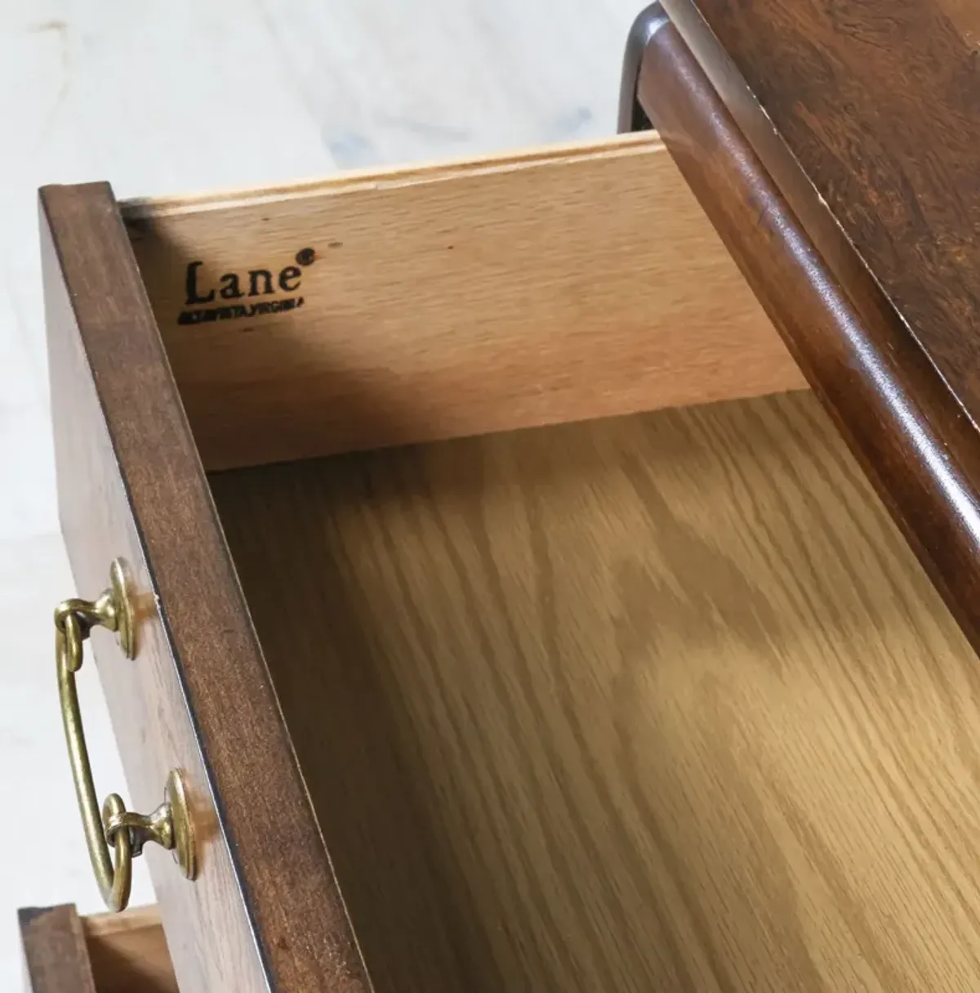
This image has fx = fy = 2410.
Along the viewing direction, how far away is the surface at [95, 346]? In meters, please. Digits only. 0.697
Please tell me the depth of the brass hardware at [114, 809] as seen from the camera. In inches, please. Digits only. 25.5
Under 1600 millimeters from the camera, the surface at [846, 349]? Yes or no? yes
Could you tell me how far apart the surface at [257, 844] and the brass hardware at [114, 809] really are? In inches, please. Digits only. 2.8
